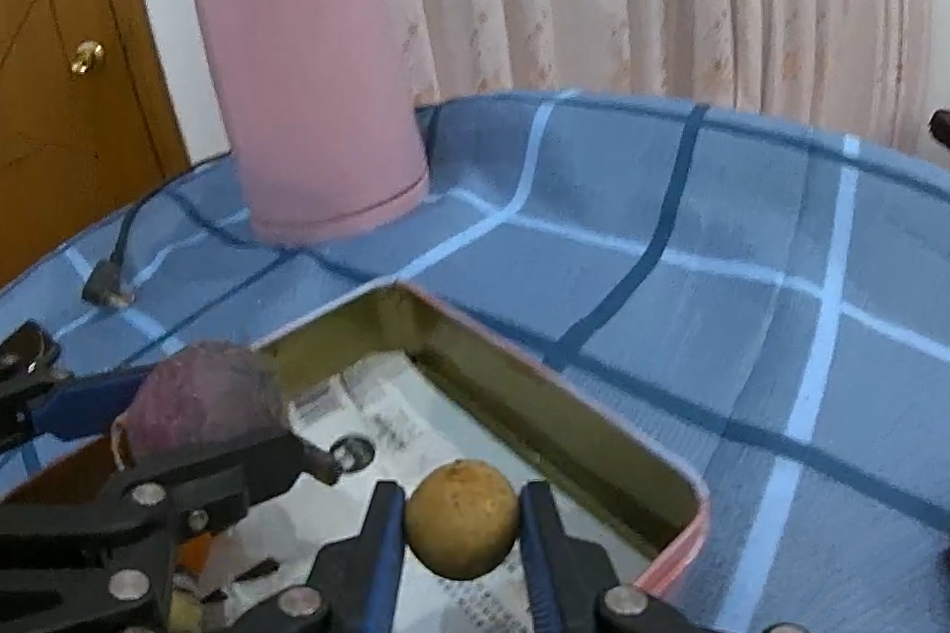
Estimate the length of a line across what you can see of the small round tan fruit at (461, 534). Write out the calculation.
True size: about 2.6 cm
Opposite edges: (461, 458), (461, 581)
Size in the image = 581 - 458 = 123 px
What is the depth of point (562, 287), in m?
0.27
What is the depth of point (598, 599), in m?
0.08
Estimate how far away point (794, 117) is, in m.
1.29
